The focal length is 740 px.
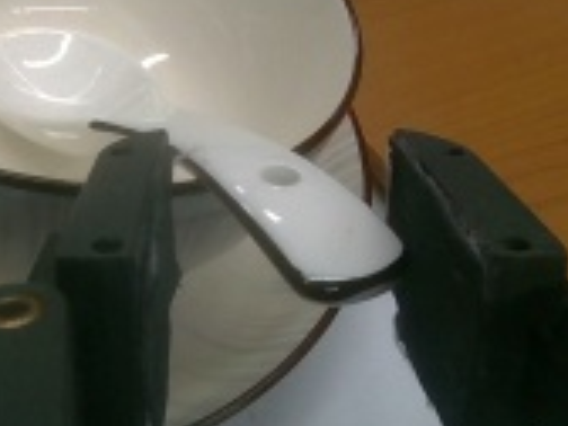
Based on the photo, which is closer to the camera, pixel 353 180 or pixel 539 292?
pixel 539 292

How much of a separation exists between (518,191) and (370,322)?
8.3 cm

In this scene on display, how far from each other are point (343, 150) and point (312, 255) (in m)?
0.120

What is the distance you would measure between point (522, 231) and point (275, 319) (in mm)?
88

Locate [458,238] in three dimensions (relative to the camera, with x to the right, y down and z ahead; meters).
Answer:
(0.018, 0.003, 0.081)

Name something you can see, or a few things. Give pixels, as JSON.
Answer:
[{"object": "spoon", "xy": [170, 136]}]

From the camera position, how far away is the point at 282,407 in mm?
175

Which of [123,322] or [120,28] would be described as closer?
[123,322]

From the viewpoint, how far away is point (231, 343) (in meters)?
0.157

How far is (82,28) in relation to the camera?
18.1 centimetres

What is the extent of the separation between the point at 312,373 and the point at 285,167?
4.02 inches

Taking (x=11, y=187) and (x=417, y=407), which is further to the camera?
(x=417, y=407)

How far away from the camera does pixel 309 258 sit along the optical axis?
80mm

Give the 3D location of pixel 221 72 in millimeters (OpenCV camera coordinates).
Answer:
(-16, -34, 177)

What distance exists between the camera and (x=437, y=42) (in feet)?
0.963

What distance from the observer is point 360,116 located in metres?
0.249

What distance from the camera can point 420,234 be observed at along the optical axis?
91 mm

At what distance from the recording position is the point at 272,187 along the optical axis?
8.8 cm
